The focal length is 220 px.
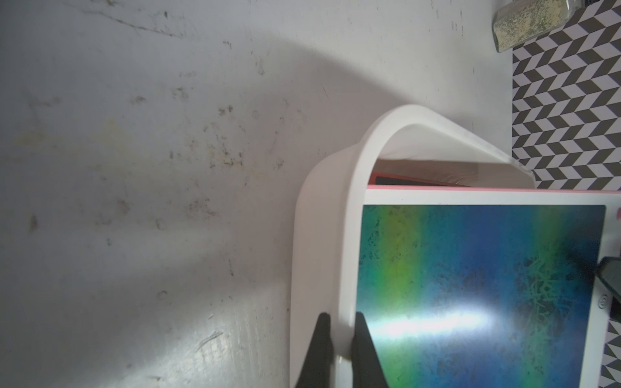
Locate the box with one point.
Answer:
(322, 235)

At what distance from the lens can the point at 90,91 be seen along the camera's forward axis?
3.46 inches

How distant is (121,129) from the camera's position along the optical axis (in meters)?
0.093

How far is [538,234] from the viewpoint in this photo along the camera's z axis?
16.0 cm

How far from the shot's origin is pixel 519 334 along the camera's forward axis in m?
0.163

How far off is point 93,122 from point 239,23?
3.37 inches

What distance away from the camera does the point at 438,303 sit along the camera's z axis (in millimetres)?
140

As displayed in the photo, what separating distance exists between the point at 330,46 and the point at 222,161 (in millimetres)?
119

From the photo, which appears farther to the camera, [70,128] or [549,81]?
[549,81]

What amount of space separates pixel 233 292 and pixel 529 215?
202 mm

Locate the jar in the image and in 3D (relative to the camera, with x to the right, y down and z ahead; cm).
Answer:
(527, 23), at (32.7, -27.2, 34.7)

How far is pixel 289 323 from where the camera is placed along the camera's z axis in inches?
5.52

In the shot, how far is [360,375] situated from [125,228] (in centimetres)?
10.7

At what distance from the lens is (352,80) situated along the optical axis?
7.22 inches

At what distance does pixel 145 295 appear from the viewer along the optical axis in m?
0.097

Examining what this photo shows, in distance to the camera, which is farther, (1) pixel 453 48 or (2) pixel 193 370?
(1) pixel 453 48

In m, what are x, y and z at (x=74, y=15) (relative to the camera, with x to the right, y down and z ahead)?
(-0.097, -0.069, 0.085)

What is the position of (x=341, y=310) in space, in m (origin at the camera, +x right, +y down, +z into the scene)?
(0.007, 0.036, 0.079)

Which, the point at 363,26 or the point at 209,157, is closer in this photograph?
the point at 209,157
